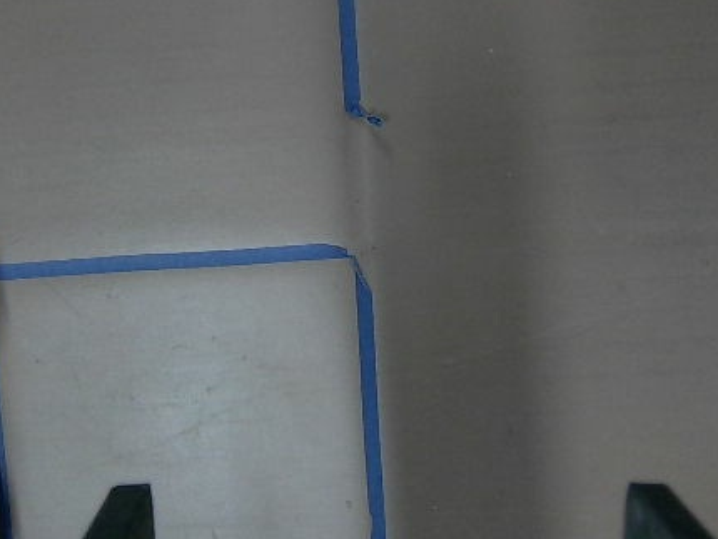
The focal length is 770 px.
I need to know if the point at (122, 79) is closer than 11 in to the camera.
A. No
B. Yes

A. No

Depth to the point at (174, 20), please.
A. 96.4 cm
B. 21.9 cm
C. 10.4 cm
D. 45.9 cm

D. 45.9 cm

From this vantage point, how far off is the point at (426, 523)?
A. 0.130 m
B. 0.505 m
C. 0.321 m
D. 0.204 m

B. 0.505 m

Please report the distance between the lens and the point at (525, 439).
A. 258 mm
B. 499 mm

B. 499 mm

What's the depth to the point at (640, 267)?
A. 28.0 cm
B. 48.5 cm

B. 48.5 cm

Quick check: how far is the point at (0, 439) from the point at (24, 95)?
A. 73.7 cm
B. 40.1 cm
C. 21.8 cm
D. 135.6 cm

C. 21.8 cm

